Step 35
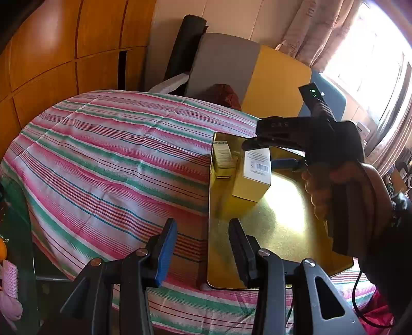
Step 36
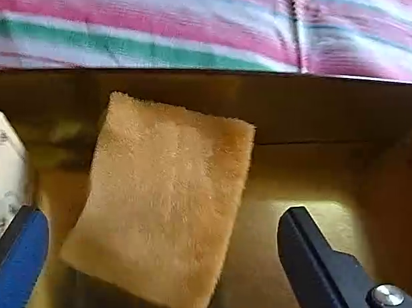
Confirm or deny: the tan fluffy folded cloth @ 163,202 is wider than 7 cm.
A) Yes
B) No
B) No

